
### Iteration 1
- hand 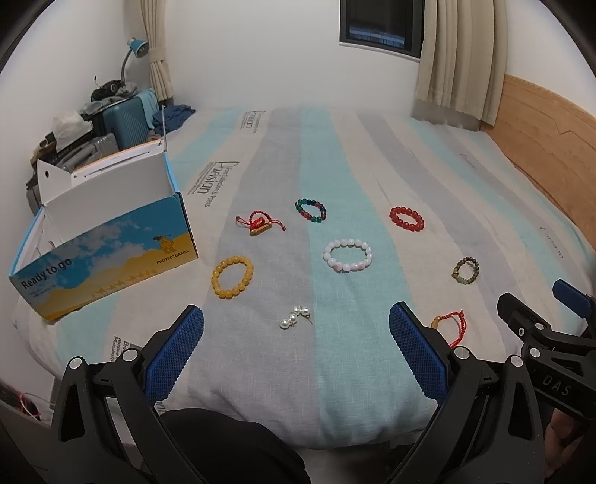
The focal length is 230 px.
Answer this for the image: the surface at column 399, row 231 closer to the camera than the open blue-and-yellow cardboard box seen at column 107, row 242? nope
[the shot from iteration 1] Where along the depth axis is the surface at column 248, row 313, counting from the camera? 0.275m

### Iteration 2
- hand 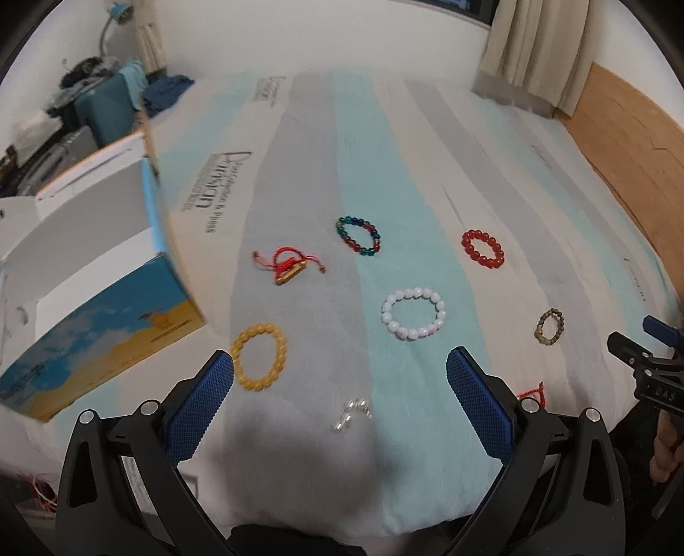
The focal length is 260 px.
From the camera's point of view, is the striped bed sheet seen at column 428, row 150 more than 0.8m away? nope
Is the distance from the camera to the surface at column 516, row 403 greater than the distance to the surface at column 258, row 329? nope
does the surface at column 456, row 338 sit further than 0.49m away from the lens nope

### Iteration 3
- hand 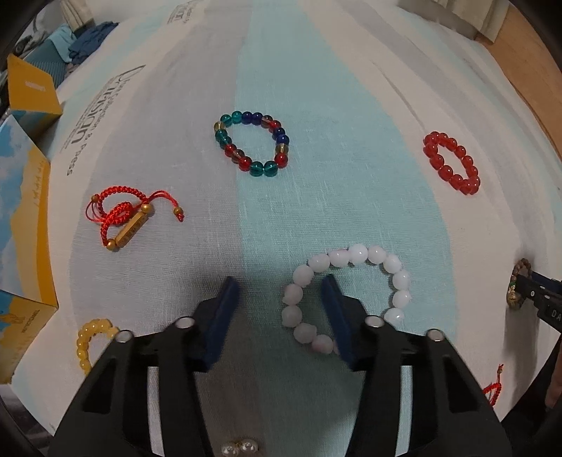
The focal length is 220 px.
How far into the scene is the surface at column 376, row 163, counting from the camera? 0.152m
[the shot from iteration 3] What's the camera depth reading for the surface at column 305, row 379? 0.100m
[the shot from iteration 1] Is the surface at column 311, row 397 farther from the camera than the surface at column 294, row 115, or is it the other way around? the surface at column 294, row 115
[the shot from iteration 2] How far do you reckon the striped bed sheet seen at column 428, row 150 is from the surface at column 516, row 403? 0.628m
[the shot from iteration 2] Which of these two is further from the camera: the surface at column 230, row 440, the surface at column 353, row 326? the surface at column 353, row 326
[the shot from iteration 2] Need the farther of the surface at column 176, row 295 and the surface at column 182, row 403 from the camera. the surface at column 176, row 295
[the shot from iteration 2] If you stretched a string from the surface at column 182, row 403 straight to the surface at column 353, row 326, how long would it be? 0.224m
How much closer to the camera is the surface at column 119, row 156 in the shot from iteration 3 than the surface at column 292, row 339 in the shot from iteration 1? 0.098m
